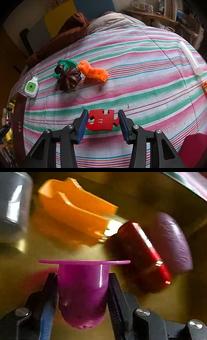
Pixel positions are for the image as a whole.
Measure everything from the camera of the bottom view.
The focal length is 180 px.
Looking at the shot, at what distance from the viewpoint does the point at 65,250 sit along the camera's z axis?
152mm

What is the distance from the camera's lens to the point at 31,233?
0.144 m

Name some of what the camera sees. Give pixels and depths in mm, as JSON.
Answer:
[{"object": "red block", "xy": [144, 257], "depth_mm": 158}, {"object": "purple cup", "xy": [83, 289], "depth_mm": 101}]

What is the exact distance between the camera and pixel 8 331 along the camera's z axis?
63mm

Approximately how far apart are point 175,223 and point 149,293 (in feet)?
0.265

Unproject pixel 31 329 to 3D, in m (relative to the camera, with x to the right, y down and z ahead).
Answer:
(-0.031, 0.034, 0.072)

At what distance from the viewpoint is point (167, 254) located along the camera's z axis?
0.173 metres

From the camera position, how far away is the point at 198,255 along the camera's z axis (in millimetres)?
221

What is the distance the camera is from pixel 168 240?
173mm

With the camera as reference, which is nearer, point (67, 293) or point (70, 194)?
point (67, 293)

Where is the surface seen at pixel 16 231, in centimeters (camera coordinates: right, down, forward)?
(-5.8, -1.5, 11.1)

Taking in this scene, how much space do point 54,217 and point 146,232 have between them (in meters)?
0.097

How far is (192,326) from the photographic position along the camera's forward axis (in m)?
0.072

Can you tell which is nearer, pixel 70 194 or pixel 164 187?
pixel 70 194

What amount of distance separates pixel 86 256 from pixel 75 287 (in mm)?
60

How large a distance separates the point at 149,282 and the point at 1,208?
0.134m

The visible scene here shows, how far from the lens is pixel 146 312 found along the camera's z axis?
0.082 metres

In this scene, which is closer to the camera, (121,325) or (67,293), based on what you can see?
(121,325)
